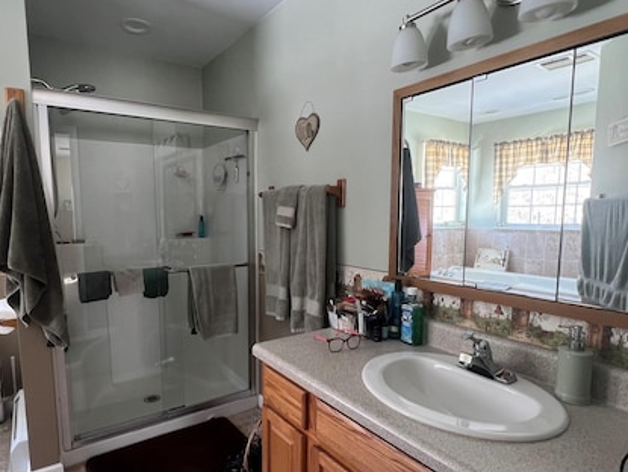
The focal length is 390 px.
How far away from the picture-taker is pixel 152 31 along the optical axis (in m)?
2.44

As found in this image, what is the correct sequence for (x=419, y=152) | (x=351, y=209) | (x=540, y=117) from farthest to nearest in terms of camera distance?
(x=351, y=209), (x=419, y=152), (x=540, y=117)

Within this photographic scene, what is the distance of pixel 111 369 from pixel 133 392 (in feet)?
0.70

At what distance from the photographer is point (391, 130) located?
167 centimetres

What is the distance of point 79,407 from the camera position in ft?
6.66

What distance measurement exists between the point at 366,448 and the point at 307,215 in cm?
112

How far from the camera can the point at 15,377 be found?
2395mm

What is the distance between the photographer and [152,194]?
2376mm

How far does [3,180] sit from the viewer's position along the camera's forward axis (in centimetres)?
161

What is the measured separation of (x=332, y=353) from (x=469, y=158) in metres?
0.82

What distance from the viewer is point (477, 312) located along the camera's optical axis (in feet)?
4.54

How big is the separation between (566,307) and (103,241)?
7.05 ft

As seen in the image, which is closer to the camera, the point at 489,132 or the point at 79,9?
the point at 489,132

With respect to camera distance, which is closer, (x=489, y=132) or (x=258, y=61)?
(x=489, y=132)

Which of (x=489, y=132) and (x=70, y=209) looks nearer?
(x=489, y=132)

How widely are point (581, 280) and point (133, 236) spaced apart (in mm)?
2143

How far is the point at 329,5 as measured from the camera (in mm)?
1932

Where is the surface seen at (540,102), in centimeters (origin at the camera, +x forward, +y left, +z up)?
(123, -64, 38)

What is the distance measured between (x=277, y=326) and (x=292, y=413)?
111 cm

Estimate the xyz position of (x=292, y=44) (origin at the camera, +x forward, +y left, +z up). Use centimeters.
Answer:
(217, 13, 102)

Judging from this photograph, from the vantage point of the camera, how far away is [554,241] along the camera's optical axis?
1199 mm

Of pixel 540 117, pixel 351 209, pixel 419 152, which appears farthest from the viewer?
pixel 351 209

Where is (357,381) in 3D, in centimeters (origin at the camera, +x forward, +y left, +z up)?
(116, -12, -44)
